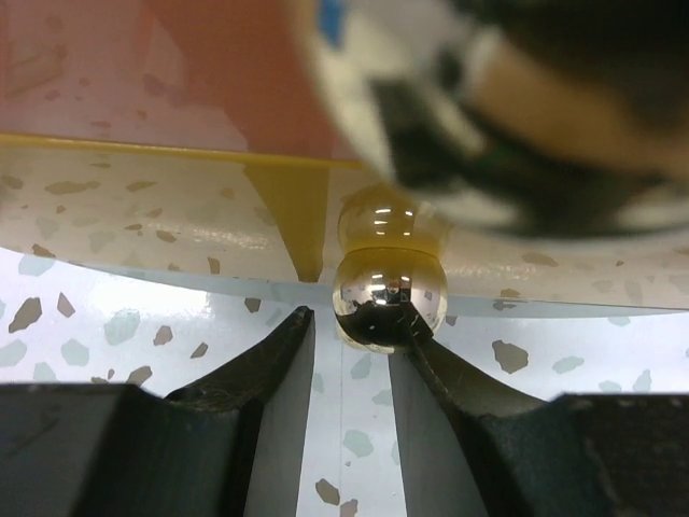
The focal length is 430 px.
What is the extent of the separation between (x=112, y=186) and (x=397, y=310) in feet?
0.204

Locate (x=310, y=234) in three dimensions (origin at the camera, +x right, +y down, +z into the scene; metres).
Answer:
(-0.009, -0.007, 0.095)

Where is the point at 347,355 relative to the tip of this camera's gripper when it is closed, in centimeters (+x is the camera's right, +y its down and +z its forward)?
(-0.2, 2.8, 6.5)

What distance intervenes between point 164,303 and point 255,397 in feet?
0.547

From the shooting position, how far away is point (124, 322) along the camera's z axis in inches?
8.48

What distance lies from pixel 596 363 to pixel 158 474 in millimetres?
228

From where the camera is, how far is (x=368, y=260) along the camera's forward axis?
7.9 centimetres

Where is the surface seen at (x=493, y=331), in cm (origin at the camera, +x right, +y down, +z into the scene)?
(7.2, 3.4, 21.8)

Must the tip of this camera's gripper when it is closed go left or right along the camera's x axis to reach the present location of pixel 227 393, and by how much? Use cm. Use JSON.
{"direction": "left", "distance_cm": 2.1}

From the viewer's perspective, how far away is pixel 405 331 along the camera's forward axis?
0.078 meters

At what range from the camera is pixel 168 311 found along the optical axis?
0.712 ft

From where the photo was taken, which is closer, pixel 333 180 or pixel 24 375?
pixel 333 180

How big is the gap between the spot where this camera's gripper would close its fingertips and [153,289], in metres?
0.124

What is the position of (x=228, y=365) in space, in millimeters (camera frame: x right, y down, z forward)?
(-28, 22, 94)

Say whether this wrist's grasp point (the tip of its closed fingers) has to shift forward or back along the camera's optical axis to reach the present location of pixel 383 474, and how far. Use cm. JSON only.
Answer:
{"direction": "forward", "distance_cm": 5.4}

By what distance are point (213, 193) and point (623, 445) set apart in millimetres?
74

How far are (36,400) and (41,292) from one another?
9.03 inches

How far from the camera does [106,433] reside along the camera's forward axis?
1.28 inches

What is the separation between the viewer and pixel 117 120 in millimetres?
65

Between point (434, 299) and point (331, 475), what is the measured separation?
0.159m

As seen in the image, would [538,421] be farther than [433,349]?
No

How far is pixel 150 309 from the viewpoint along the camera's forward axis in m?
0.217

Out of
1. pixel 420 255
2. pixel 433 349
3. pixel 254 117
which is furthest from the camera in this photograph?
pixel 433 349

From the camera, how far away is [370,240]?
0.081m

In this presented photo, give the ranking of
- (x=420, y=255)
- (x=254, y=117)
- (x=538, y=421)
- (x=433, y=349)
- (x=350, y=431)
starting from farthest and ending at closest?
1. (x=350, y=431)
2. (x=433, y=349)
3. (x=420, y=255)
4. (x=254, y=117)
5. (x=538, y=421)

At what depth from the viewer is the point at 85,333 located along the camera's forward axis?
0.702ft

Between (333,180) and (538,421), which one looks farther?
(333,180)
